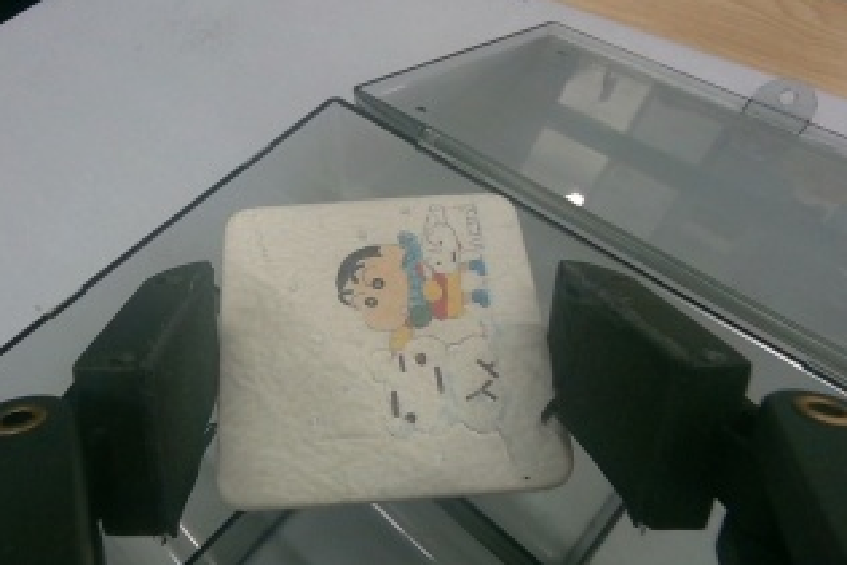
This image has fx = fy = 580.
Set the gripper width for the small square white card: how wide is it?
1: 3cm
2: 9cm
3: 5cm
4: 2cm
3

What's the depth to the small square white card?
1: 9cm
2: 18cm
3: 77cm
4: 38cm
1

